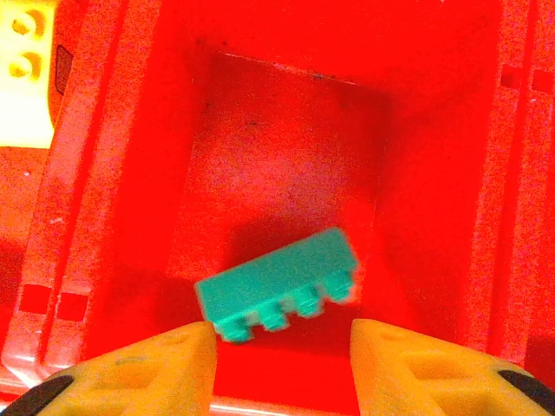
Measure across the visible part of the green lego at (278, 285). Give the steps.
Physical size ≈ 2.7 cm
Edges: (266, 253), (290, 313)
Apparent size = √((290 - 266)² + (313 - 253)²) = 65 px
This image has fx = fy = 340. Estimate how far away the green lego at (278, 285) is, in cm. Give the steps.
Distance from the camera = focal length · physical size / apparent size = 340 · 2.7 / 65 = 14.1 cm
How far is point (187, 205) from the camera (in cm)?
16.4
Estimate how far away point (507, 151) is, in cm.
10.3
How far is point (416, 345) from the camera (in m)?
0.07
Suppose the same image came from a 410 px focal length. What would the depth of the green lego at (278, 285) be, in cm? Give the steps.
Distance from the camera = focal length · physical size / apparent size = 410 · 2.7 / 65 = 17.0 cm
